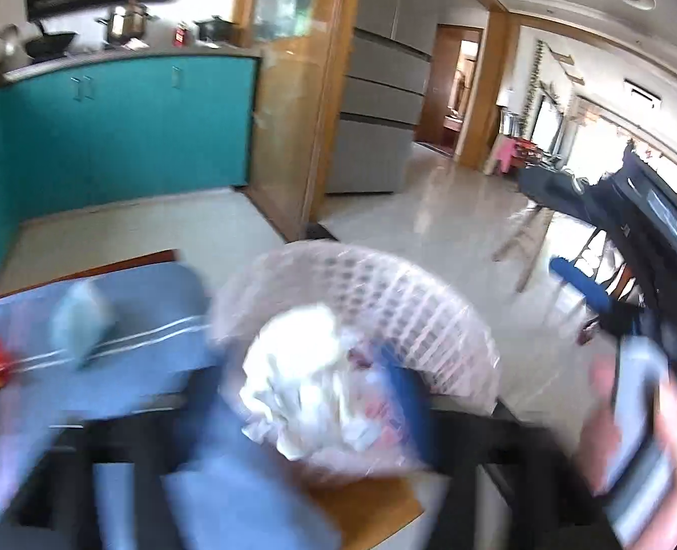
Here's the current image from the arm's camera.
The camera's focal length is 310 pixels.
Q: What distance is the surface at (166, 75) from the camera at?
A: 1.00 m.
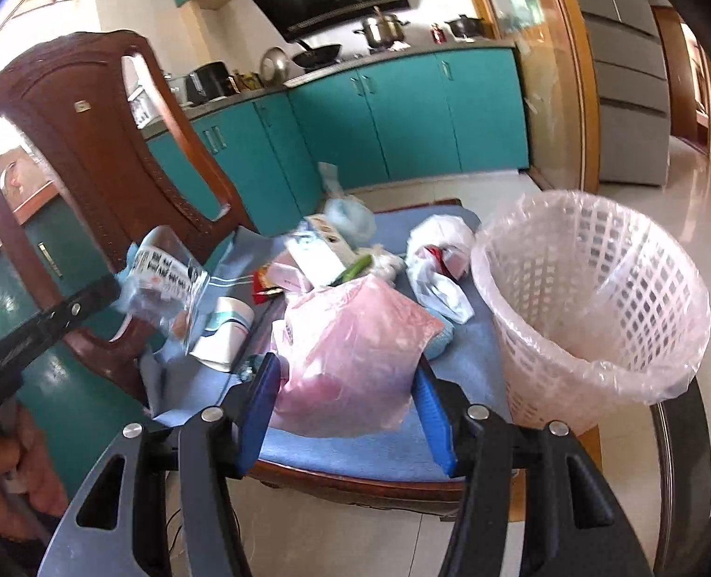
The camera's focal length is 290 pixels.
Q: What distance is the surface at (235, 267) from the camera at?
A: 0.49 m.
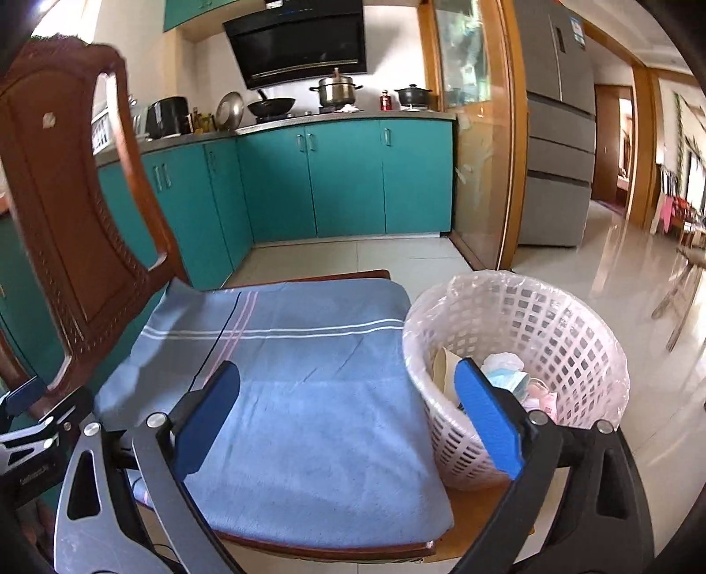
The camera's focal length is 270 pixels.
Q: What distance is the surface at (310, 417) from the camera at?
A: 0.24 m.
